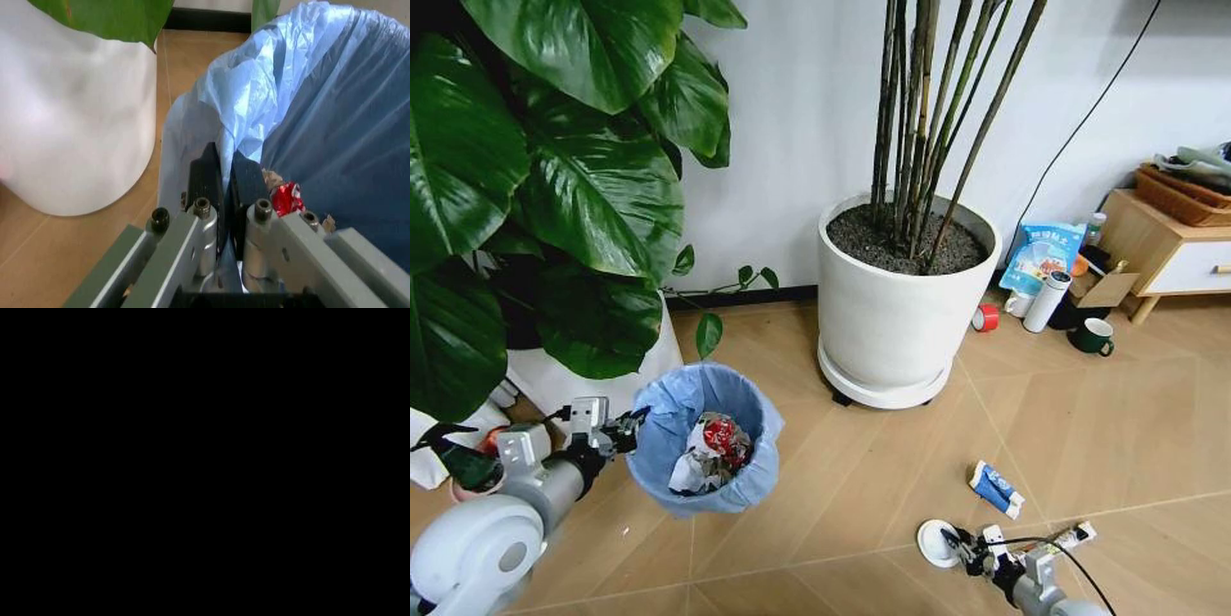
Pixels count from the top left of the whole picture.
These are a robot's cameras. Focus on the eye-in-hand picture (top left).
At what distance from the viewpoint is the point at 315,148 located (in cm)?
23.0

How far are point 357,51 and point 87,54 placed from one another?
26.3 centimetres

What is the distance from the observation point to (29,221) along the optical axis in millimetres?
408

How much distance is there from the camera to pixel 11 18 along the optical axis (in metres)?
0.18

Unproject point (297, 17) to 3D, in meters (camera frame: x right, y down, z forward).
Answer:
(0.059, -0.065, 0.130)

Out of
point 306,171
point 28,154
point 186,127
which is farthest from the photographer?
point 28,154

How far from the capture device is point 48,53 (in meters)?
0.21

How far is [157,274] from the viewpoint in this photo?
0.203ft

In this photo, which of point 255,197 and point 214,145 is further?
point 214,145

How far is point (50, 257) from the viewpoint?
0.39m

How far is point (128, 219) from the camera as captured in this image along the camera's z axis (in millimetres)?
438

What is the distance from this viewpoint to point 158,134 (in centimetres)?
54.2

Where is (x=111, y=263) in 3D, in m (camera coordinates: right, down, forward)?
(-0.031, 0.027, 0.069)

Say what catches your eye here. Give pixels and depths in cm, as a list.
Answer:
- blue bag liner [256,96]: 11.4 cm

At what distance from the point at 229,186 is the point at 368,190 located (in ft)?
0.65

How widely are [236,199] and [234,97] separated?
0.125 ft

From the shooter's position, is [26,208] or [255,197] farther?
[26,208]

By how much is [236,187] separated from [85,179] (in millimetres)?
340
